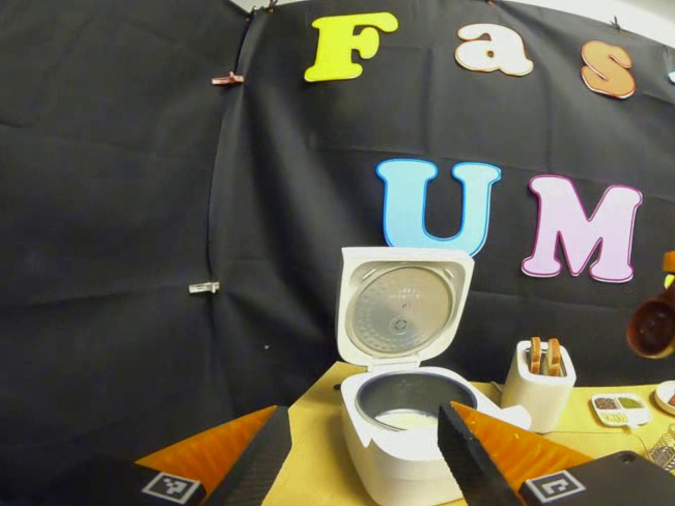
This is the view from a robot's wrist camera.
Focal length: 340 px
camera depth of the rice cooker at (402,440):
0.341 m
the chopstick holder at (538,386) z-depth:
0.495 m
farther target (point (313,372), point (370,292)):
point (313,372)
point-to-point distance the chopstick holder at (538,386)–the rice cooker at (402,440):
0.338 m
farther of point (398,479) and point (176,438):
point (176,438)
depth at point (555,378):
0.488 m
